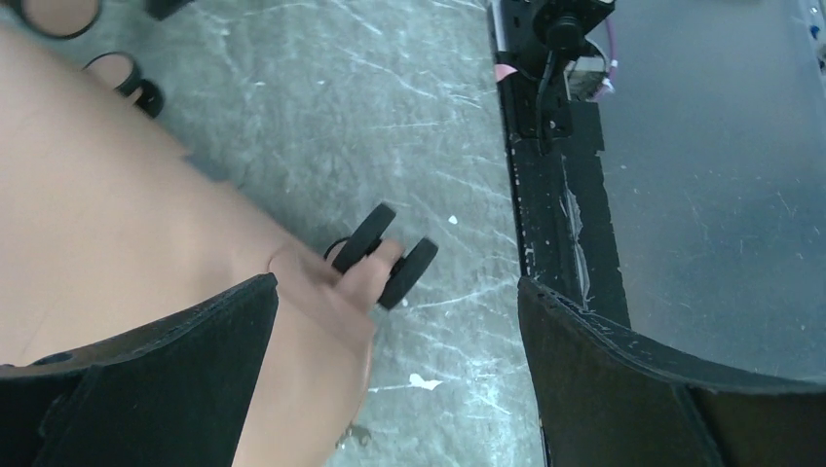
Q1. Which way should I jog the tool to line it up with the double dark wheel seen at (362, 242), left or right?
A1. left

Q2. Looking down the gripper's axis, how far ahead of the tips is the double dark wheel seen at (362, 242)? No need to be exact.
A2. 3 inches

